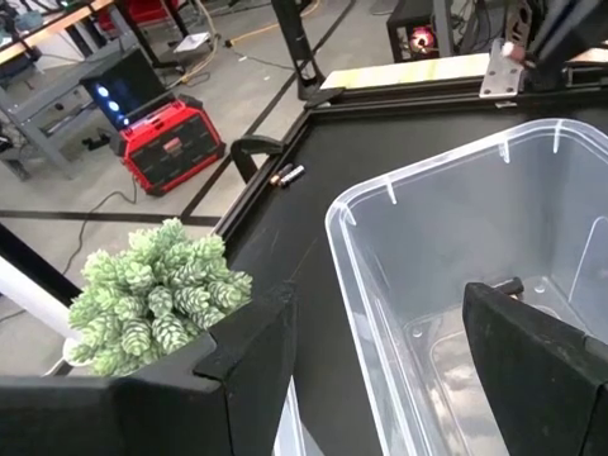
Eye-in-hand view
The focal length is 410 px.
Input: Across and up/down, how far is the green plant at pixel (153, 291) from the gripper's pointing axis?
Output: 16.5cm left, 10.2cm down.
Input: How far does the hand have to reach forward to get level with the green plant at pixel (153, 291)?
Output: Approx. 19.5cm.
